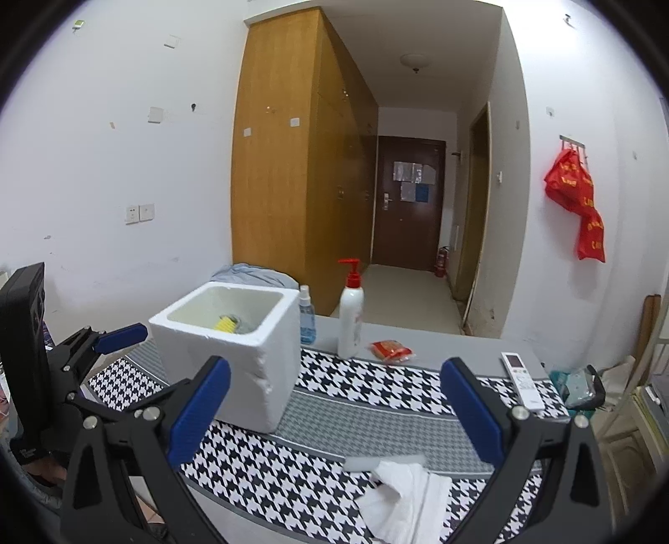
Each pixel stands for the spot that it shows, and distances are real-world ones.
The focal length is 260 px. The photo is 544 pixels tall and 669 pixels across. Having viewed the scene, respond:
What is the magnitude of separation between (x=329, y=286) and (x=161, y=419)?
2.117m

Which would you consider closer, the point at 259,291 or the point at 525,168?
the point at 259,291

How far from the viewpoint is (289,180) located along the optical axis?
147.2cm

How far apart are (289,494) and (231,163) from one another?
72.67 inches

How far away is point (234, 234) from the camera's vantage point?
5.637 ft

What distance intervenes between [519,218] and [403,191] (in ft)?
8.740

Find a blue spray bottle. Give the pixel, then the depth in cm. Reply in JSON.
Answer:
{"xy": [307, 316], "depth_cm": 54.4}

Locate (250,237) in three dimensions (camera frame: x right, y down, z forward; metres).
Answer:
(-0.585, -0.332, 1.685)

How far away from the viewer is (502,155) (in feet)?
4.416

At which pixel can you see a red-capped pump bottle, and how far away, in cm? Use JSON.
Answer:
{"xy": [350, 312], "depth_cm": 47.1}

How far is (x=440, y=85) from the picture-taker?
7.003 ft

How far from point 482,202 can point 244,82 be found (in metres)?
2.495

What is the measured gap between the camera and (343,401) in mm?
395

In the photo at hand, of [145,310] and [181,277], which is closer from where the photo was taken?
[145,310]

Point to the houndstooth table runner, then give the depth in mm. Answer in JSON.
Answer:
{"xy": [334, 389], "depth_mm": 420}

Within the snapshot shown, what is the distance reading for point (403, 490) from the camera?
0.213 m

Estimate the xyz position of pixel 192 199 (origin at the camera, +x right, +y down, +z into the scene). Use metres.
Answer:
(-0.852, -0.509, 1.300)

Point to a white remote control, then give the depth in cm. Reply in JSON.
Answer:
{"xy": [522, 379], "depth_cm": 38.4}

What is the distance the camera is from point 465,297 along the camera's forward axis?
8.799ft

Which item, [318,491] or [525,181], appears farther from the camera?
[525,181]

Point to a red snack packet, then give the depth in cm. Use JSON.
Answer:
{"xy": [390, 350], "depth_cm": 50.2}

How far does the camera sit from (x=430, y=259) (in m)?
3.770

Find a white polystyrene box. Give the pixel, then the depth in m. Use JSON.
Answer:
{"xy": [246, 368], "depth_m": 0.273}
